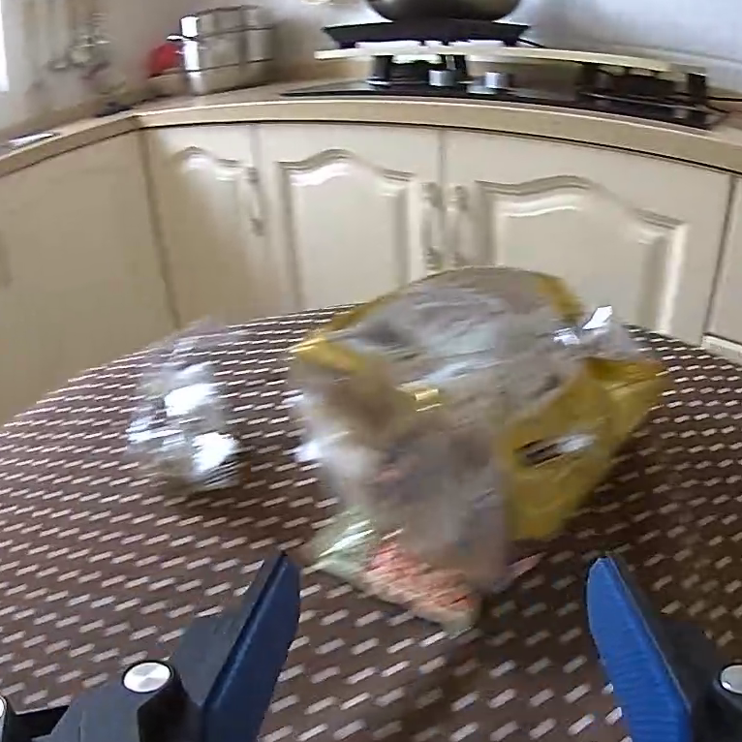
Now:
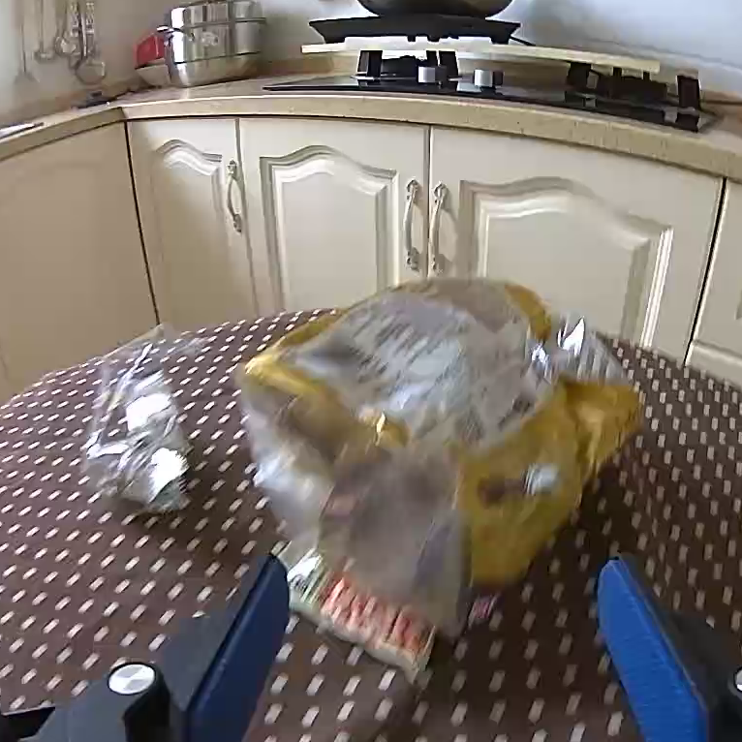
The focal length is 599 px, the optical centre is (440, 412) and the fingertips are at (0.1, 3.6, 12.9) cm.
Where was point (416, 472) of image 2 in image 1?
[459, 441]
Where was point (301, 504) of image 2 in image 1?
[353, 474]
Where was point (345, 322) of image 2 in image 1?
[384, 307]
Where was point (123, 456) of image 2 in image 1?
[169, 441]
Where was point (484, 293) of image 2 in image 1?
[514, 281]
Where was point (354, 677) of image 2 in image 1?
[401, 638]
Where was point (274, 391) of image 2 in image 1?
[325, 369]
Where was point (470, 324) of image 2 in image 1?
[501, 309]
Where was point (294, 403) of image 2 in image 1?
[344, 379]
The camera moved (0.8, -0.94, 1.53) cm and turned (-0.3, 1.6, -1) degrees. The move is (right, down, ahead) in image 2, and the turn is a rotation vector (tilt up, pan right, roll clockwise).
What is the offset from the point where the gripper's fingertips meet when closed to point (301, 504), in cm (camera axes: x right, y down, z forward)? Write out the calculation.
Same point in image 1: (353, 474)
Lens distortion: small
Corrected for the turn = (353, 474) rotated by (0.3, -1.6, 1) degrees = (335, 469)
Disparity in y = 469 - 504 = -35 px
Pixels from centre = 469 - 412 = 57 px
Depth = (focal length * move down - pixels from centre * move ahead) / disparity = (599 * (-0.94) - 57 * 1.53) / (-35) = (-563.06 - 87.21) / (-35) = -650.27 / (-35) = 18.6 cm
Right of the camera = (x - centre x) * depth / focal length = (301 - 440) * 18.6 / 599 = -4.3 cm
Down from the camera = (y - centre y) * depth / focal length = (504 - 412) * 18.6 / 599 = 2.9 cm
From the fingertips = (right, down, depth) - fingertips = (-4.3, 2.9, 18.6) - (0.1, 3.6, 12.9) = (-4.4, -0.7, 5.7) cm
Is that point where the fingertips would close? no
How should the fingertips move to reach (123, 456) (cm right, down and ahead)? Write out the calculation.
Same point in image 1: (169, 441)
Lens distortion: too large to triangulate
Depth: about 22.5 cm
Right of the camera: about -13.2 cm
Down from the camera: about 1.9 cm
From the fingertips = (right, down, depth) - fingertips = (-13.2, 1.9, 22.5) - (0.1, 3.6, 12.9) = (-13.3, -1.7, 9.6) cm
Is that point where the fingertips would close? no
